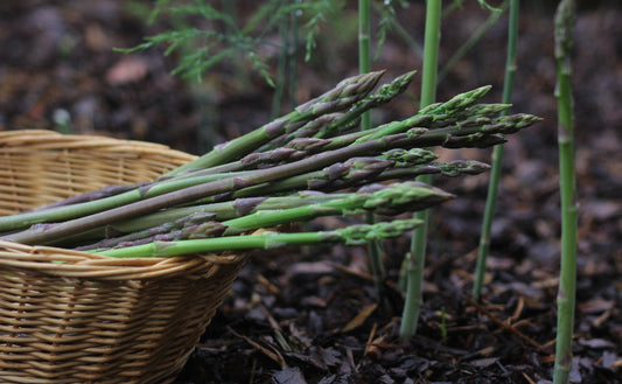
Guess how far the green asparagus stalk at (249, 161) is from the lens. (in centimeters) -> 42 cm.
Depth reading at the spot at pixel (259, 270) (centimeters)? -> 57 cm.
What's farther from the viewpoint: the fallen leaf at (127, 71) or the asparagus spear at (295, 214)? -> The fallen leaf.
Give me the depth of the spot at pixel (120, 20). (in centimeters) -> 92 cm.
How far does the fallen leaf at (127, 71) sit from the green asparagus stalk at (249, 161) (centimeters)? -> 43 cm.
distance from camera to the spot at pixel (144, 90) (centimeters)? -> 80 cm.
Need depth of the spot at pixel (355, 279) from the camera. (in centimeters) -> 55 cm.
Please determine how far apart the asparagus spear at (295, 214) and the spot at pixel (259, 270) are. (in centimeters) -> 21 cm.
